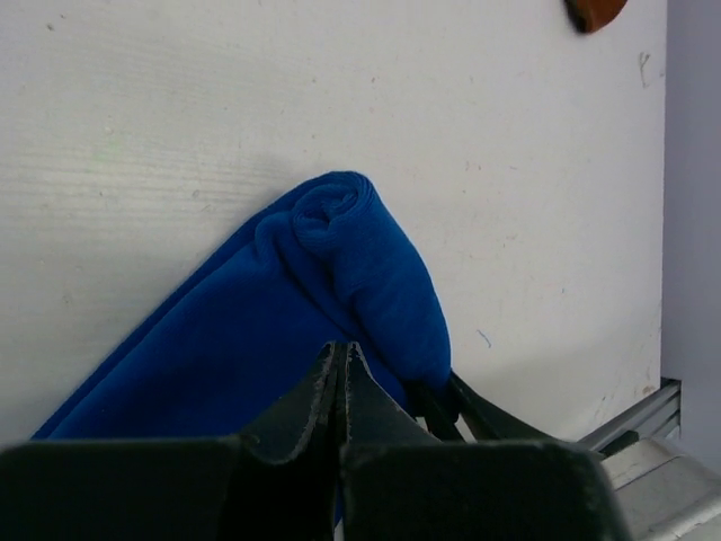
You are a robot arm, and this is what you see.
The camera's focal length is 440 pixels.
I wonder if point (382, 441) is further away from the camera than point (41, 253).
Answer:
no
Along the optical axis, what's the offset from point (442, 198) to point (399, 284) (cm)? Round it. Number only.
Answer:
-9
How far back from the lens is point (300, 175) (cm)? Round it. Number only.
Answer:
23
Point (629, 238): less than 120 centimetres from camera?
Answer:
yes
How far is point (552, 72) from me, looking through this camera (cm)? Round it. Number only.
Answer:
41
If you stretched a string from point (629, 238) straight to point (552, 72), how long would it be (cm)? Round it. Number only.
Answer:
25
